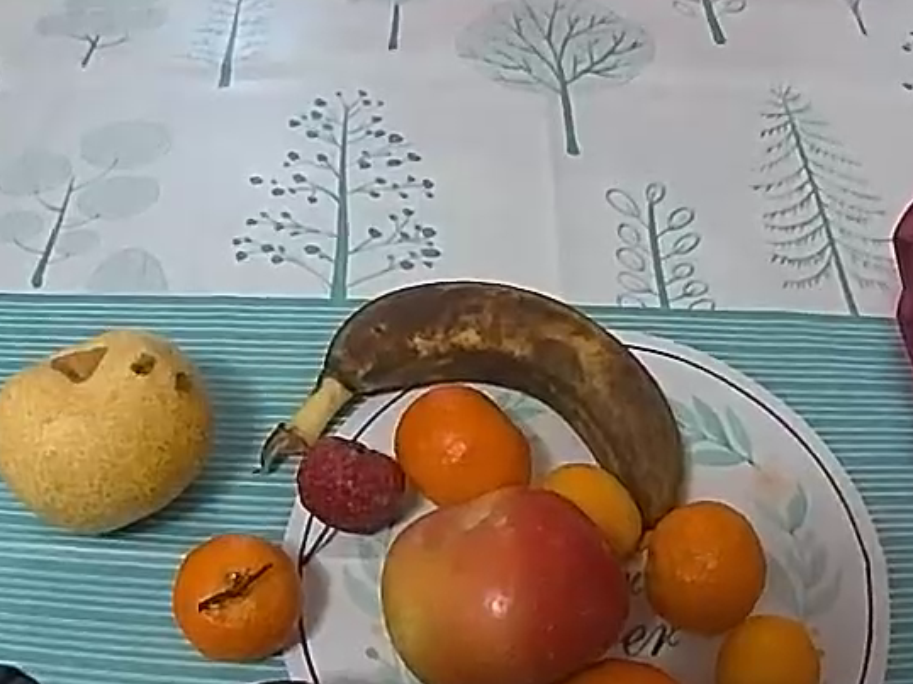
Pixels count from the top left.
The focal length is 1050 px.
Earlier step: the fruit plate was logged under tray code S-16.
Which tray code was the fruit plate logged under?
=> S-16
I want the one farther from the camera, the white plate at 842,591 or the red apple at 503,599. Answer in a sentence.
=> I think the white plate.
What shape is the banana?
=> It is long and curved, like an arch.
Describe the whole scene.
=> A white plate with a leafy design holds a red and yellow apple, a browned banana, a dark red fruit and several orange fruits. A yellow pear-like fruit with brown marks sits to the left of the plate, with a small orange fruit near the plate's edge. The surface underneath has grey-green tree drawings on a pale background and a section of teal and white stripes.
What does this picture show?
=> It shows assorted fruit on and around a white plate, set on a surface with tree drawings and teal stripes.
the red apple at 503,599 broader than 4 cm
Write 1 for yes and 0 for no.
=> 1
